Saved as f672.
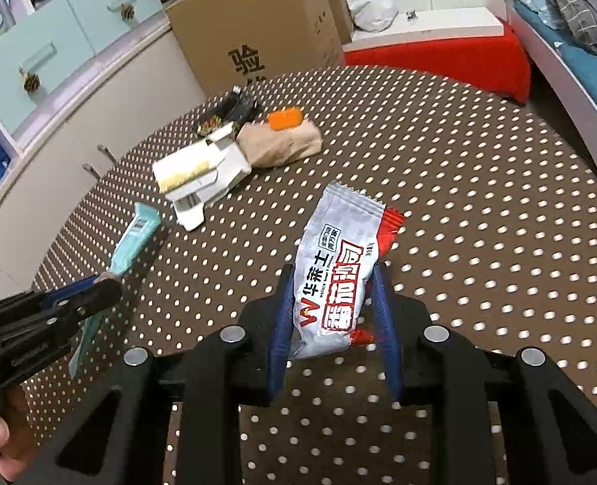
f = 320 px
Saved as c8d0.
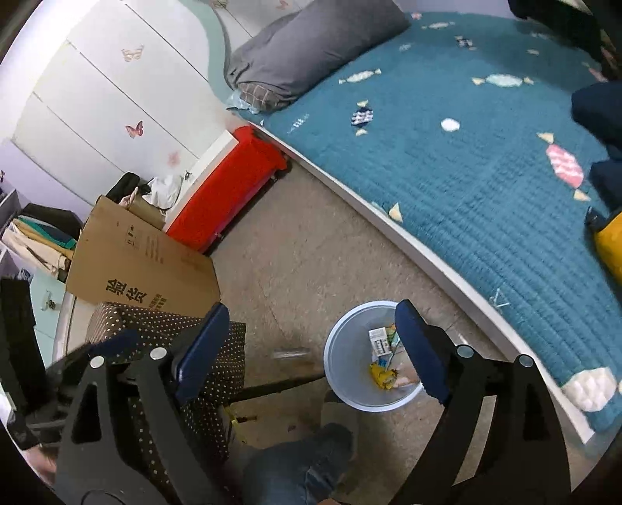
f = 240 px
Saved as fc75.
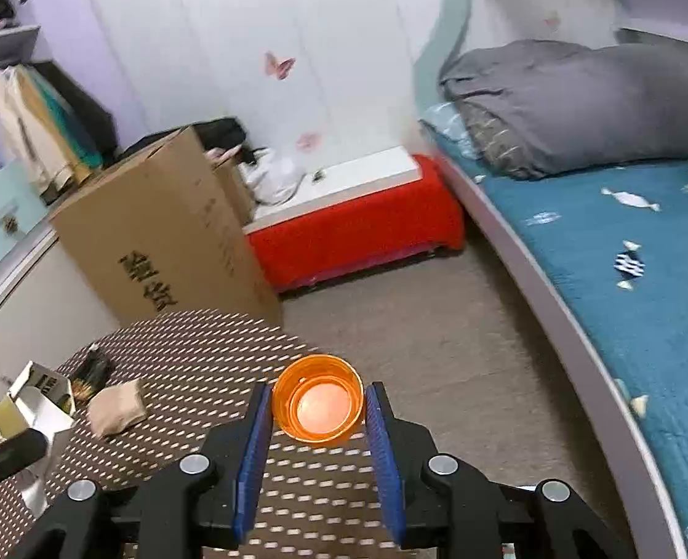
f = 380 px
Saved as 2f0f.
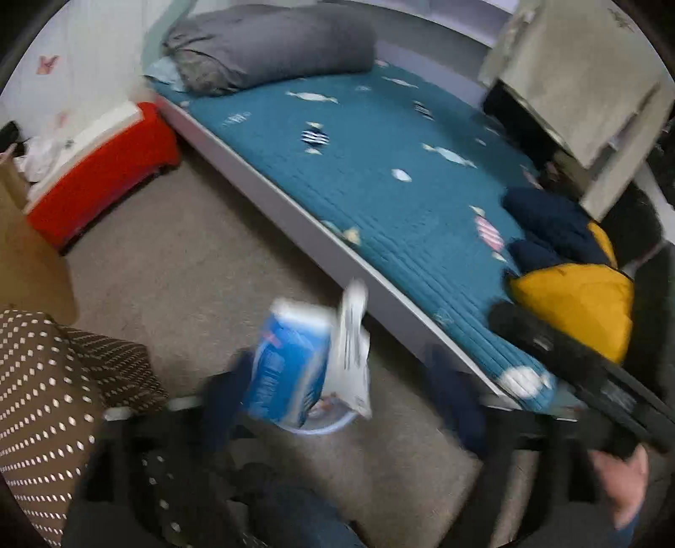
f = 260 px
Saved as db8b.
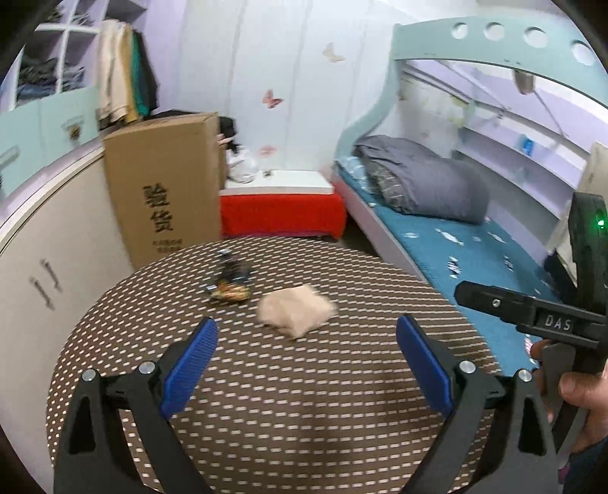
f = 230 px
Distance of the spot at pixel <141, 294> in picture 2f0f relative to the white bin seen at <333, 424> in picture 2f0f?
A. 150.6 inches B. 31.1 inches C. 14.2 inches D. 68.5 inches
B.
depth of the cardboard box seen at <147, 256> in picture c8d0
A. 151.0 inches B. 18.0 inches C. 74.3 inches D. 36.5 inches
D.
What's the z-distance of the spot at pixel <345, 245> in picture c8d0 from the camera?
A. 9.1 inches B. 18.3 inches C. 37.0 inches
C.
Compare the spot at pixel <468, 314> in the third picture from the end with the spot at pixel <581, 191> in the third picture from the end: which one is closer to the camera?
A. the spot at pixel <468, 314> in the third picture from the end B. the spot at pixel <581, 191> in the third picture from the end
B.
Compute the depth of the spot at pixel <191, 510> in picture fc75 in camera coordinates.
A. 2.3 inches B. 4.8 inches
A.
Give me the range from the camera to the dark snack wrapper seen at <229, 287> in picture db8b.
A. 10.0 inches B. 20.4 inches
A.
